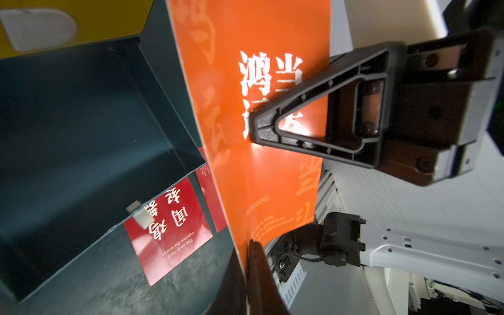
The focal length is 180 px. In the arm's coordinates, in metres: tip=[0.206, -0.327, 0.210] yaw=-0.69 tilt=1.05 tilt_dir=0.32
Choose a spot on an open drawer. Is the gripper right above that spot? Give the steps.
Open drawer: pixel (82, 136)
Going straight down, the gripper lands at: (148, 234)
Gap right in the picture ≈ -0.089 m
Gap up in the picture ≈ 0.102 m
Picture right, in the arm's axes = (cos(yaw), sin(yaw)) = (cos(-0.69), sin(-0.69)) = (0.771, -0.637)
Picture up, in the arm's axes = (-sin(yaw), cos(yaw)) = (0.637, 0.771)
Move = gap right * picture right + gap up * picture up = -0.089 * (0.771, -0.637) + 0.102 * (0.637, 0.771) = (-0.004, 0.135) m
Target = tip + move = (0.206, -0.327) + (-0.004, 0.135) = (0.202, -0.192) m
Distance to move = sqrt((-0.004)^2 + 0.135^2) = 0.135 m
Lined up (within 0.02 m)? 0.135 >= 0.02, so no
